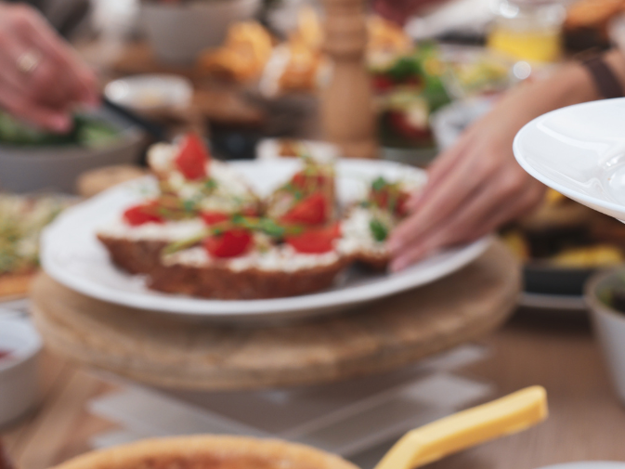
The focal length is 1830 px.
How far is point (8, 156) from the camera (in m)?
1.36
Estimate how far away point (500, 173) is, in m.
1.05
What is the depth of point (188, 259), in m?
1.03
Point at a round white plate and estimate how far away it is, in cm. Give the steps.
Location: (132, 291)
Edge pixels: (41, 254), (484, 249)
Size in the image = √((484 − 41)² + (254 − 249)²) = 443 px
True size ≈ 25.5 cm
Depth = focal length × true size ÷ size in the image = 1830 × 25.5 ÷ 443 = 105.3 cm
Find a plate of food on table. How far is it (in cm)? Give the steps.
Location: (242, 236)
Edge pixels: (41, 241), (484, 241)
Size in the image = 484 − 41 = 443 px
True size ≈ 25.8 cm
Depth = focal length × true size ÷ size in the image = 1830 × 25.8 ÷ 443 = 106.6 cm
